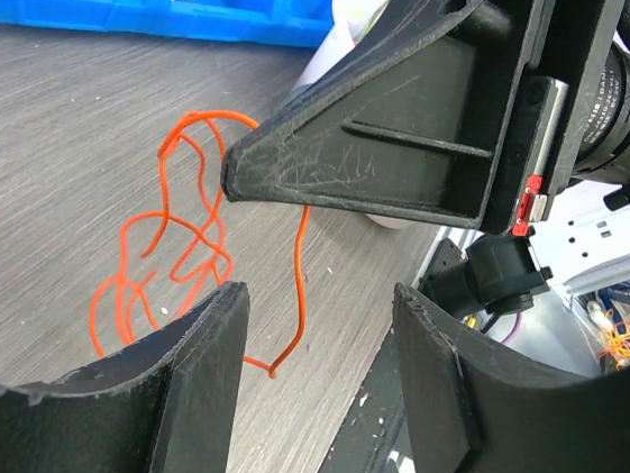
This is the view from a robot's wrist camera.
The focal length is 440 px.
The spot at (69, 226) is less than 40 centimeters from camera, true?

Yes.

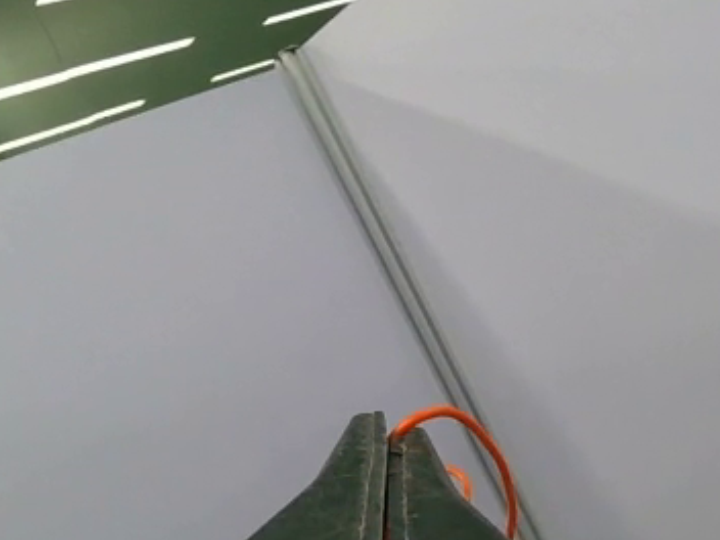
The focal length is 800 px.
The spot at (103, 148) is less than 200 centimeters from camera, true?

Yes.

